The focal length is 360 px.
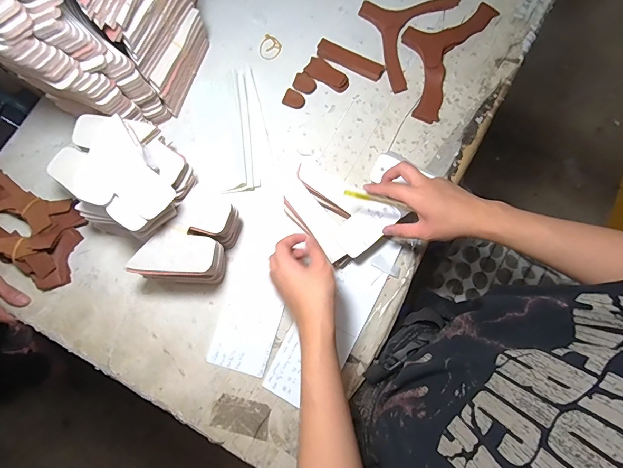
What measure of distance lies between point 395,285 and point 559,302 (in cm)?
27.7

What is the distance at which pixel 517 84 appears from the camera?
5.183ft

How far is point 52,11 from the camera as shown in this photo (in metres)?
0.397

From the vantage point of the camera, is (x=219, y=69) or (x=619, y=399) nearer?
(x=619, y=399)

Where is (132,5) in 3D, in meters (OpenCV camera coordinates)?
(-0.231, -0.295, 0.470)

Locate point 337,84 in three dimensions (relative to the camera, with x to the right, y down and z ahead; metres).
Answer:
(0.047, -0.267, 0.648)

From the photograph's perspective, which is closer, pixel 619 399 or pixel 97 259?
pixel 619 399

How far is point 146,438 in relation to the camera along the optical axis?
1.407 metres

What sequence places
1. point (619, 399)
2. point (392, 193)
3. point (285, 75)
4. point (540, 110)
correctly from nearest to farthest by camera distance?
point (619, 399), point (392, 193), point (285, 75), point (540, 110)

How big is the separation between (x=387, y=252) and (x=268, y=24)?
1.583ft

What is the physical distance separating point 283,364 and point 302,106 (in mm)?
435

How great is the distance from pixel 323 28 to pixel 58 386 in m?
1.510

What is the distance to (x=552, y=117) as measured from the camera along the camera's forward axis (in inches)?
61.58

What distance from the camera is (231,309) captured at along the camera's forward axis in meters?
0.576

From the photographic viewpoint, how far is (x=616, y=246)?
15.09 inches

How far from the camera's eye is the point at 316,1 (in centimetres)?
70.3

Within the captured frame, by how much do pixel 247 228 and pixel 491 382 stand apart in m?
0.418

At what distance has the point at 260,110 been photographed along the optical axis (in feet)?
2.092

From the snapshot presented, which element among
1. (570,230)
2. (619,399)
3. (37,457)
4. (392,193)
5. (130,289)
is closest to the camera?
(619,399)

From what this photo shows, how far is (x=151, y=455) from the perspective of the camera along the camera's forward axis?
1.394 m

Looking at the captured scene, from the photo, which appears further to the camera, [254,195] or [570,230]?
[254,195]

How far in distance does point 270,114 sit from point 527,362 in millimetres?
529

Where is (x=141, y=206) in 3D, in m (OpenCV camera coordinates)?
(-0.220, -0.036, 0.471)
